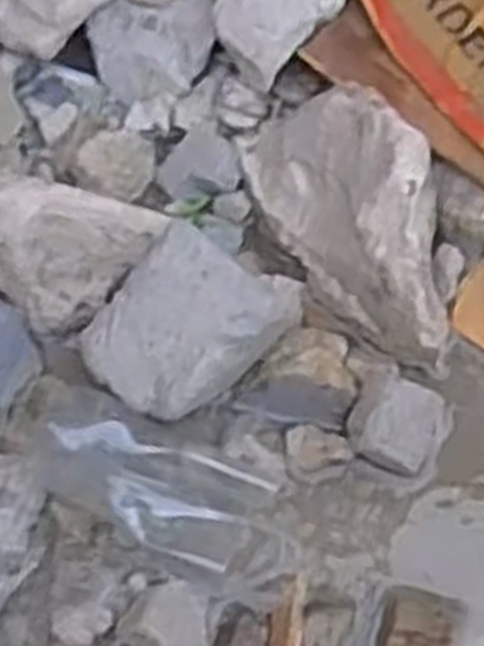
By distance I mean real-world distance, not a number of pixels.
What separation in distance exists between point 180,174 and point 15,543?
0.830 feet

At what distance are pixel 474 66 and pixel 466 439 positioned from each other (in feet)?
0.80

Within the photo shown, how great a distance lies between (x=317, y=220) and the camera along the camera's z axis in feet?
2.30

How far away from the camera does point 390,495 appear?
0.65m

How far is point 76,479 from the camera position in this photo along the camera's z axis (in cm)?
63.2

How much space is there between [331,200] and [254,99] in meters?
0.10

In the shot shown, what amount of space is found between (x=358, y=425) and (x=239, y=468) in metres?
0.07

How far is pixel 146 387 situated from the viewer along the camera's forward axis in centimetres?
64.5

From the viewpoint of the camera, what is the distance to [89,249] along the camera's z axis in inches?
27.24

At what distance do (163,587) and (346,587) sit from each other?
10.0 cm

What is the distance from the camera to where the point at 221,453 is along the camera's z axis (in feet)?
2.17

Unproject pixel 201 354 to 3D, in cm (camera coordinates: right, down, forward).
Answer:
(-2.2, 1.7, 64.2)

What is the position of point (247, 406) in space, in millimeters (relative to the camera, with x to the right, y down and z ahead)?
(4, 49, 685)

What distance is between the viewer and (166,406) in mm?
644

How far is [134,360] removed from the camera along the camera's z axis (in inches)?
25.60

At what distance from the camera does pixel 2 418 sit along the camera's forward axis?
2.204 feet

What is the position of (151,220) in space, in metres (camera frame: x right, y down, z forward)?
(-0.054, -0.062, 0.701)

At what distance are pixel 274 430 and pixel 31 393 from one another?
14.3 centimetres
